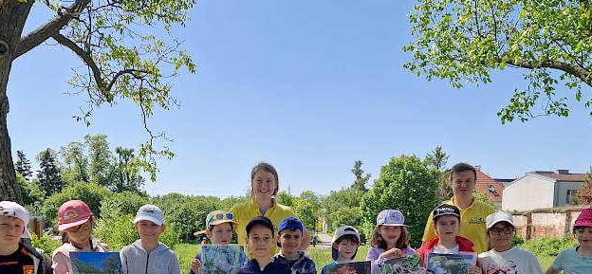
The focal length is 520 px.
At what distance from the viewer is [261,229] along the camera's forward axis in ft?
14.0

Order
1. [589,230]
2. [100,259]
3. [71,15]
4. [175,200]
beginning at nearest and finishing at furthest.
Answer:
[100,259] < [589,230] < [71,15] < [175,200]

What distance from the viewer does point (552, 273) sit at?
504cm

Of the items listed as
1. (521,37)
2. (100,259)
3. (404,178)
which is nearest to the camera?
(100,259)

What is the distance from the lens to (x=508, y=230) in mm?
4769

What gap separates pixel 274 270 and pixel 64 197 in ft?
189

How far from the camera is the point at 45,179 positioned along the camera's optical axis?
77280mm

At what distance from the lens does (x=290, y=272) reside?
4272 mm

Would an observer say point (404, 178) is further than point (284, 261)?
Yes

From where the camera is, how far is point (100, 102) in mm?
10590

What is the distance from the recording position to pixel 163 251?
4.53 meters

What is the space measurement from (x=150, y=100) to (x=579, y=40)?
310 inches

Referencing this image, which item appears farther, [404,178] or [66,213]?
[404,178]

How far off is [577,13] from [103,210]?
31.1 metres

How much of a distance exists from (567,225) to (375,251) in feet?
98.3

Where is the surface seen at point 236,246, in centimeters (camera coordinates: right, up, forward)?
(-52, -95, 444)

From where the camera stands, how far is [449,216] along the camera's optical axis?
189 inches

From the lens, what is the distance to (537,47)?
394 inches

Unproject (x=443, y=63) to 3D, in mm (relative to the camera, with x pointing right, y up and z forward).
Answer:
(3130, 1566, 11170)

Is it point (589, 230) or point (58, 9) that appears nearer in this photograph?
point (589, 230)

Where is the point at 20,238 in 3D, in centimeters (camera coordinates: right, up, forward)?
(-226, -83, 416)

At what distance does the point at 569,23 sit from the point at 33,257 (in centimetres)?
887

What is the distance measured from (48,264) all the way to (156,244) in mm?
888
